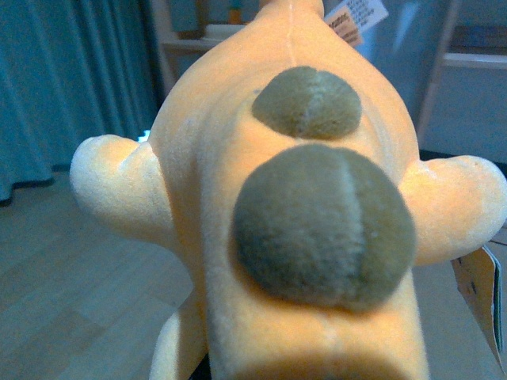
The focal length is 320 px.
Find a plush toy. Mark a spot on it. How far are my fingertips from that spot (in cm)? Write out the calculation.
Where the fingertips would meet: pixel (278, 264), depth ≈ 10.0 cm
Plush toy: pixel (302, 206), depth ≈ 4.8 cm
Ahead = object depth - fingertip depth = 4.8 - 10.0 = -5.2 cm
Right of the fingertips ≈ 0.0 cm
Down from the fingertips ≈ -2.1 cm
Straight-line distance = √(ahead² + right² + down²) = √((-5.2)² + 0.0² + (-2.1)²) = 5.6 cm
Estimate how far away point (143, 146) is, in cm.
11.9
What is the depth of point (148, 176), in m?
0.110
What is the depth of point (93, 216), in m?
0.115
